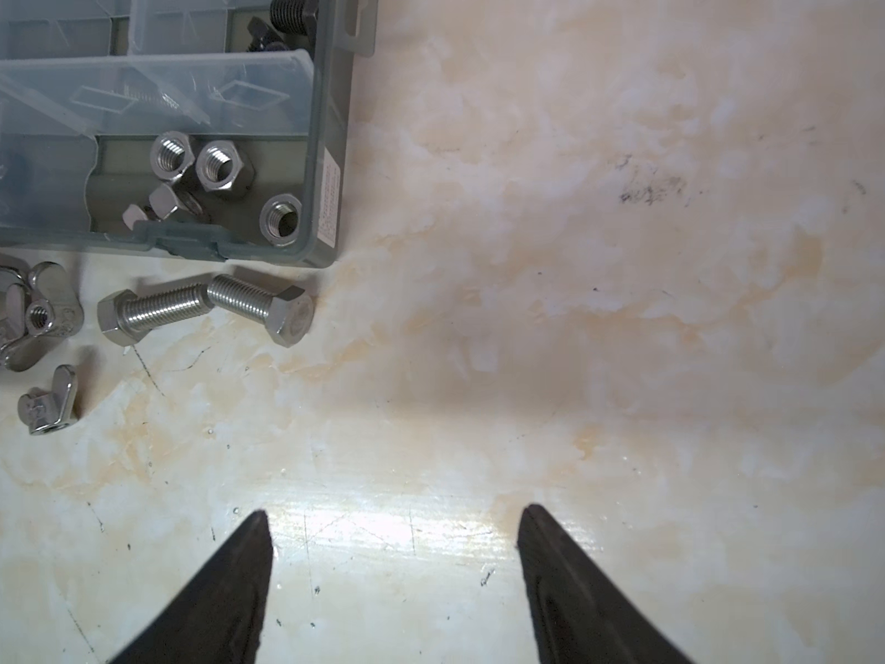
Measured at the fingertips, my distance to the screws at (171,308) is 15.7 centimeters.
